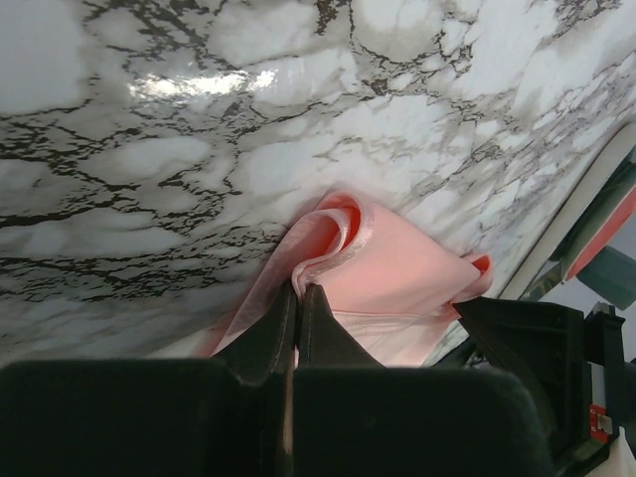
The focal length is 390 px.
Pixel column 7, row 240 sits 7.6cm from the camera.
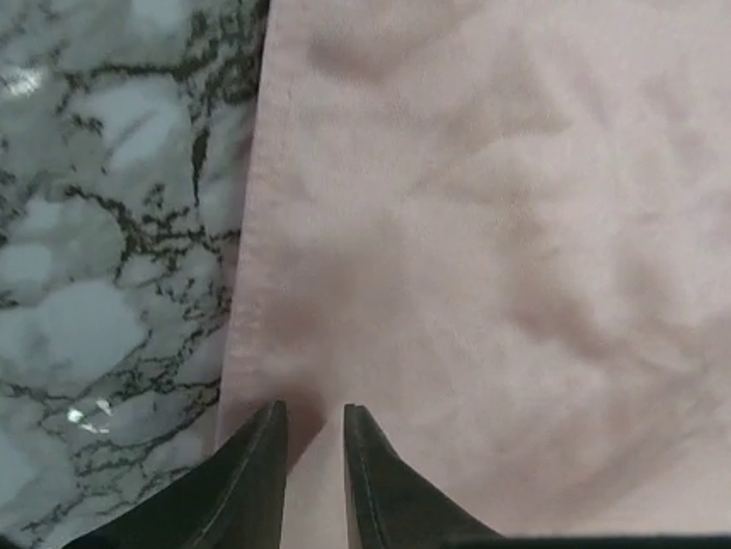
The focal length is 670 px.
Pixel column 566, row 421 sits 19.1cm from the camera.
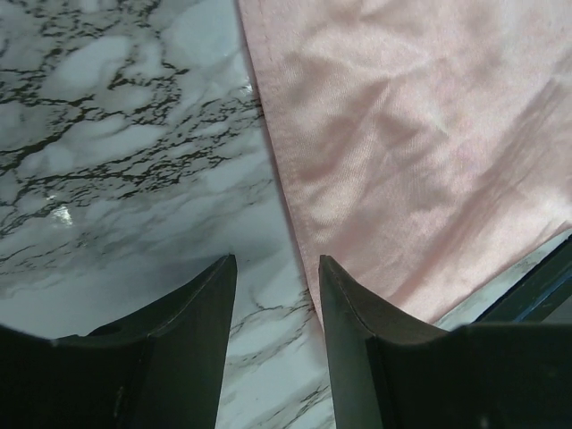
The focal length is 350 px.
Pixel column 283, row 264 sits 16.9cm from the camera.
